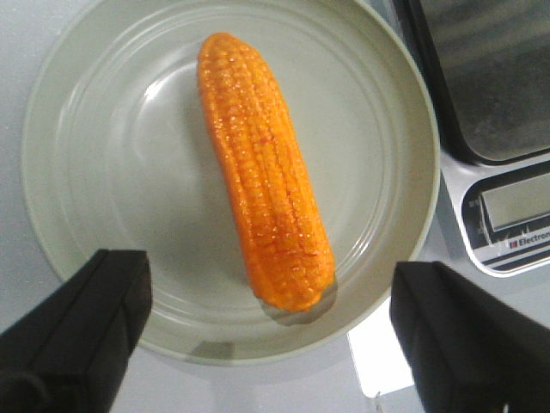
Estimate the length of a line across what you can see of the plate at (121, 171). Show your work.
Real size ≈ 19.4 cm
Edge pixels: (23, 182), (437, 182)
Size in the image = 437 - 23 = 414 px
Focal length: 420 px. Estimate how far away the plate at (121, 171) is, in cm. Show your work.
Depth = focal length · real size / size in the image = 420 · 19.4 / 414 = 19.7 cm
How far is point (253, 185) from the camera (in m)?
0.185
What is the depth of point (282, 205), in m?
0.185
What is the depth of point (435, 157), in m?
0.214
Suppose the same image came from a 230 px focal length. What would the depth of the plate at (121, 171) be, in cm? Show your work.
Depth = focal length · real size / size in the image = 230 · 19.4 / 414 = 10.8 cm
